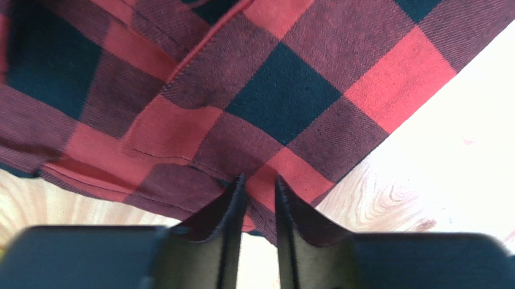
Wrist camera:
From the hand's current position, the cloth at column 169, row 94 is to the left.
